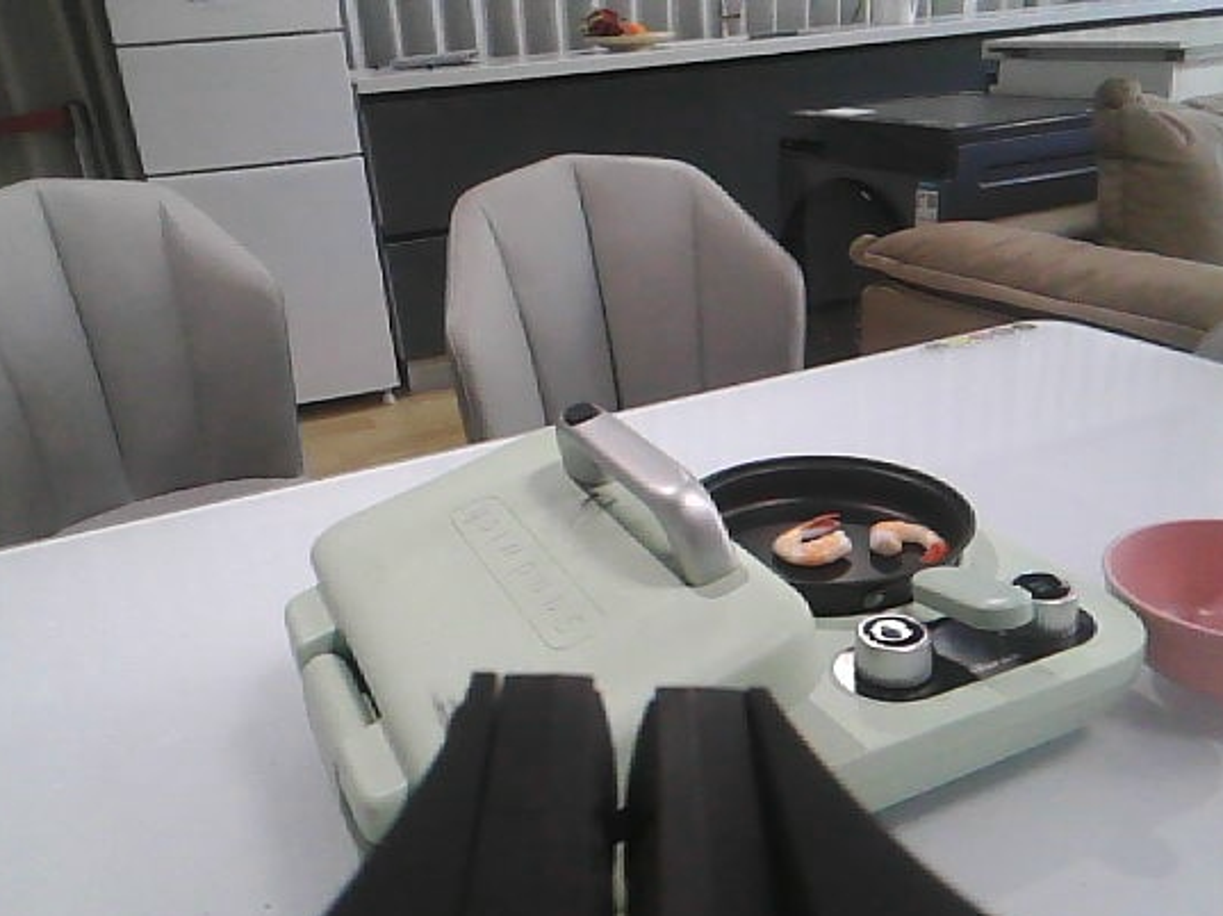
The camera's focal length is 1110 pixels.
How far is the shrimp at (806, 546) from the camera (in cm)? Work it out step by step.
Actual span: about 3.8 cm
Endpoints: (781, 557), (842, 531)
Span in pixels = sqrt((842 - 781)^2 + (557 - 531)^2) = 66 px
Depth = focal length * actual span / span in pixels = 1110 * 3.8 / 66 = 63.9 cm
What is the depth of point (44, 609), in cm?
74.5
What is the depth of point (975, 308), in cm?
180.7
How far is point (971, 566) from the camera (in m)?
0.585
